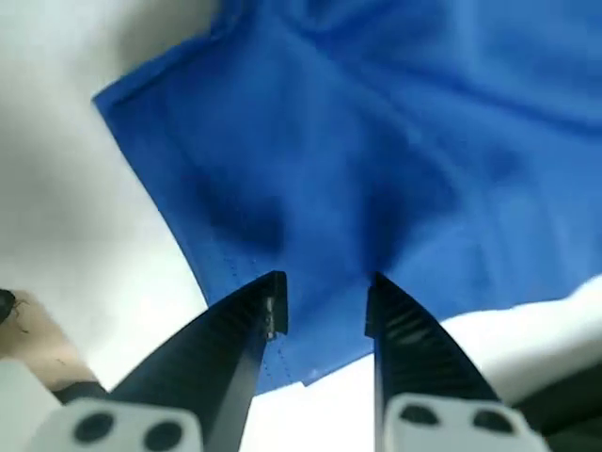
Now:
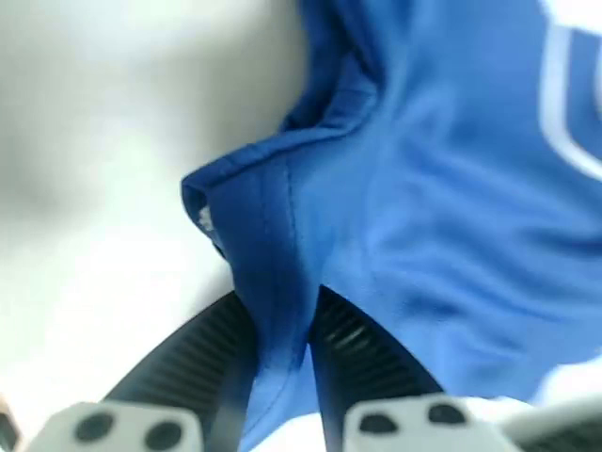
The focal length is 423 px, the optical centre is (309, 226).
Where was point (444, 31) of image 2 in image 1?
out of view
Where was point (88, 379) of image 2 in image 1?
[153, 331]
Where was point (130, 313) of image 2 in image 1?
[164, 257]
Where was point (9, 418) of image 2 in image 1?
[99, 382]
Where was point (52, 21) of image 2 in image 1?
out of view
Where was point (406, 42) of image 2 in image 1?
out of view
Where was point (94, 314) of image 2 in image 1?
[132, 266]
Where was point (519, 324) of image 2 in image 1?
out of view
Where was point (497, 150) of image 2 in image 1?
out of view
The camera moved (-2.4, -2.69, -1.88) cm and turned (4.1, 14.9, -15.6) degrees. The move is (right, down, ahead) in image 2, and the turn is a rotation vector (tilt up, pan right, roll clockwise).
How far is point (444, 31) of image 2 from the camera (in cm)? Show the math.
Same point in image 1: out of view, so can't triangulate
Estimated depth ~ 11.7 cm
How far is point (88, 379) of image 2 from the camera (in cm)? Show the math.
Same point in image 1: (153, 331)
Lens distortion: small
With the camera's turn undone = (153, 331) rotated by (-4.1, -14.9, 15.6) degrees = (-25, 312)
Parallax in x = -25 - 88 = -113 px
Pixels from centre = -25 - 309 = -334 px
Depth = (focal length * move right - pixels from centre * move ahead) / parallax = (423 * (-2.4) - (-334) * (-1.88)) / (-113) = (-1015.2 - 627.92) / (-113) = -1643.12 / (-113) = 14.5 cm
